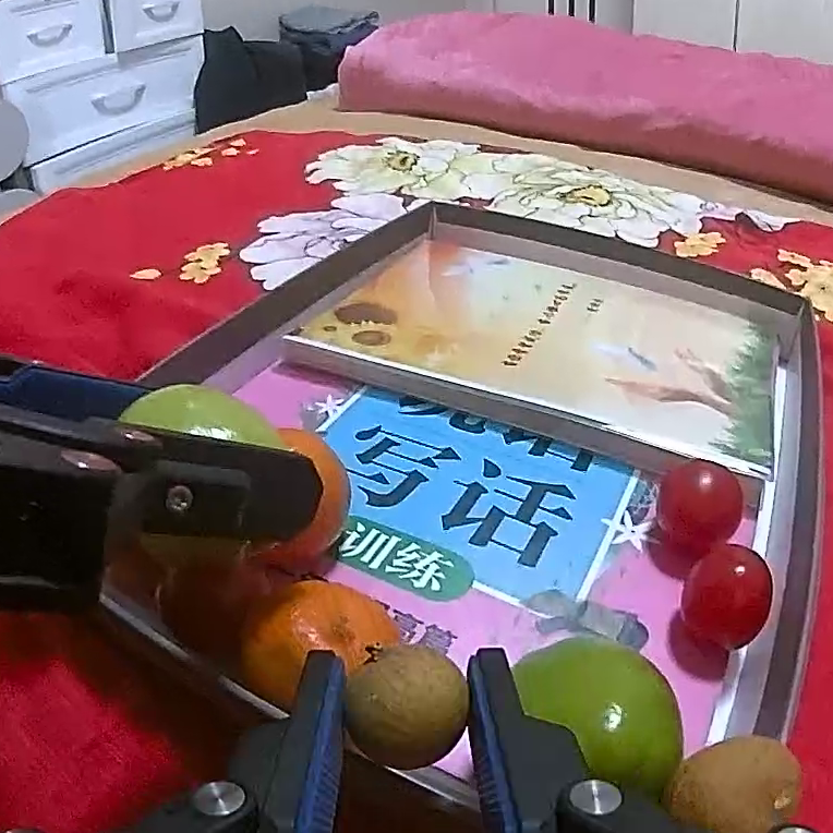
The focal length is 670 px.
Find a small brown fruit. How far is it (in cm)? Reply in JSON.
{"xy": [406, 703], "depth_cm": 10.6}
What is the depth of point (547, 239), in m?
0.349
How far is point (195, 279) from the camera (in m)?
0.342
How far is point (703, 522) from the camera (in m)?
0.191
